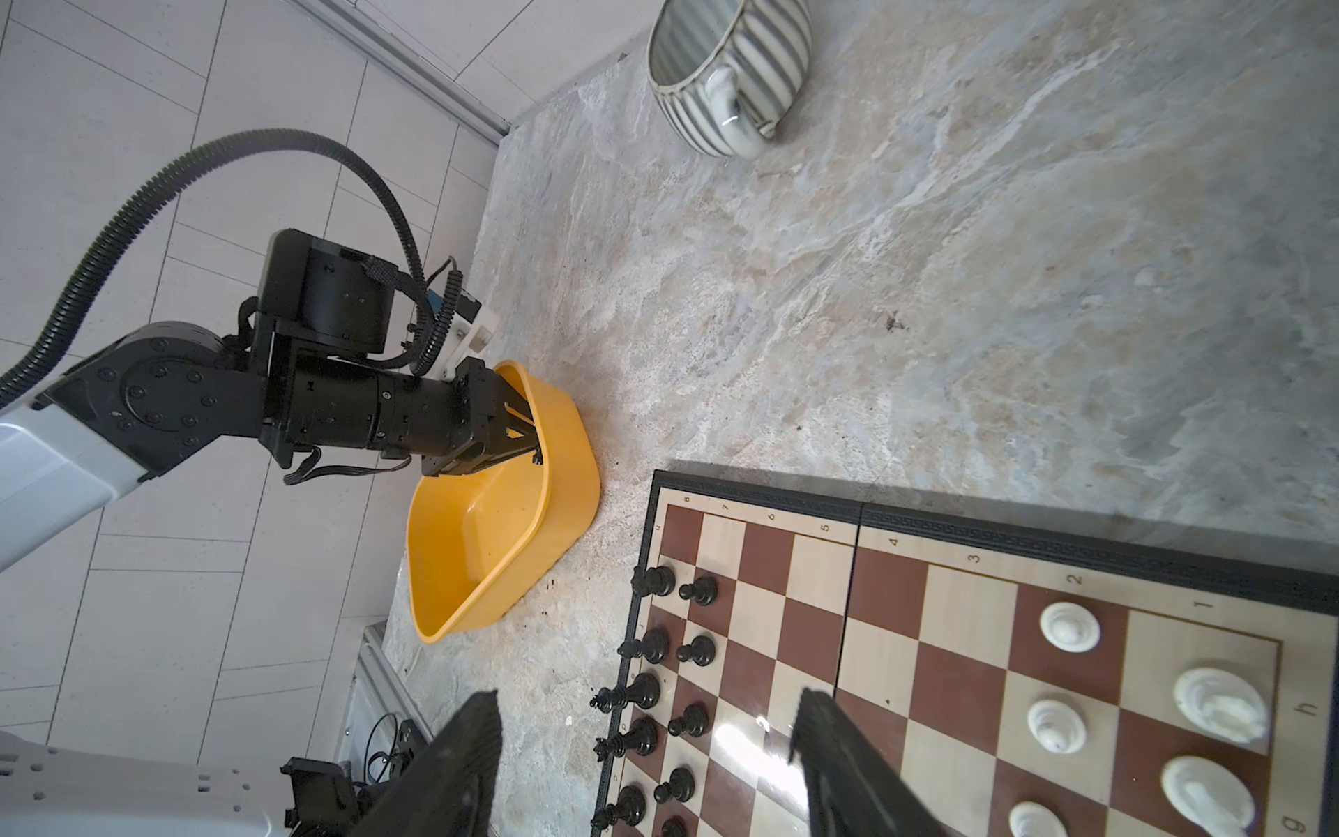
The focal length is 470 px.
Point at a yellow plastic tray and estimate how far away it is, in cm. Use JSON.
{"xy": [495, 524], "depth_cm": 49.8}
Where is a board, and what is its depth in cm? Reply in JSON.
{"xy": [881, 605], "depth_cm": 21.5}
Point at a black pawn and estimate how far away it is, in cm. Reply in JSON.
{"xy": [699, 649], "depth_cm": 27.1}
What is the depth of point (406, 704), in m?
0.57
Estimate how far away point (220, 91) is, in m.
0.53
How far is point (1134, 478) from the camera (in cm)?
17.6
